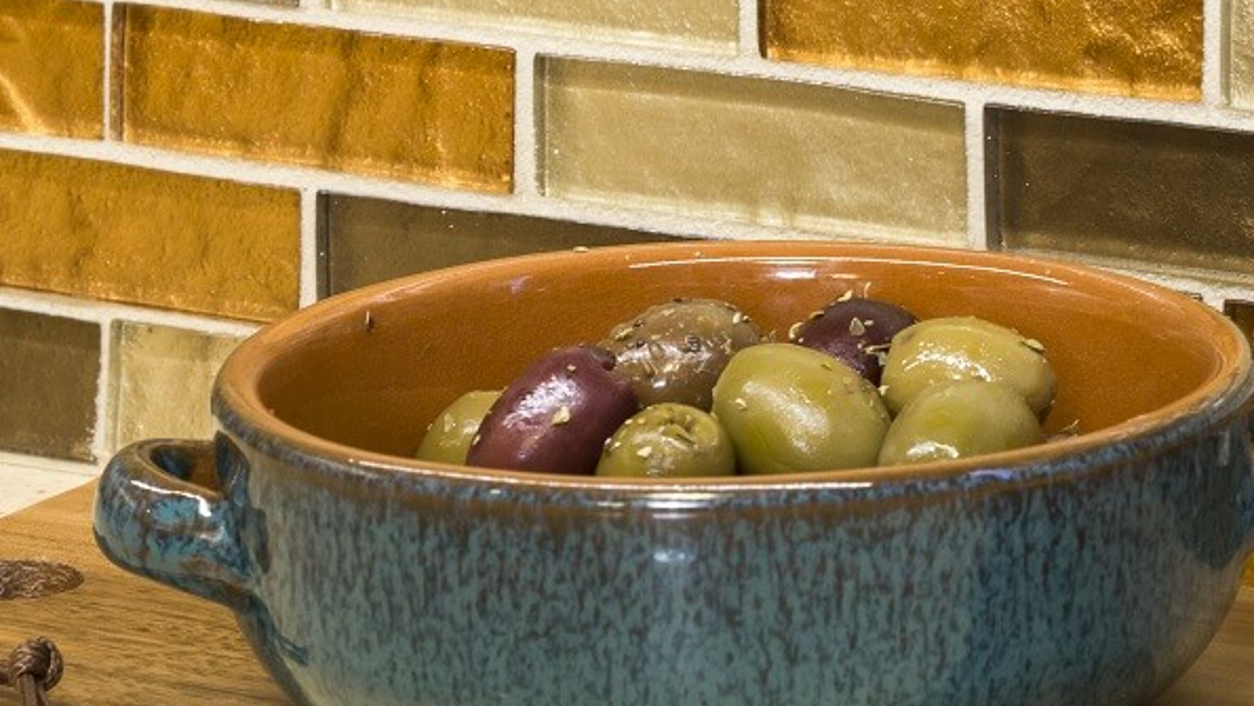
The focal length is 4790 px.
**Question:** Does the purple olive seen at (555, 414) surpass 3 centimetres in width?
**Answer:** no

**Question:** real length of the green olive seen at (797, 412) in cm?
**Answer:** 2.6 centimetres

**Question:** To pick up the green olive seen at (797, 412), how wide is it across in cm?
**Answer:** 1.9 centimetres

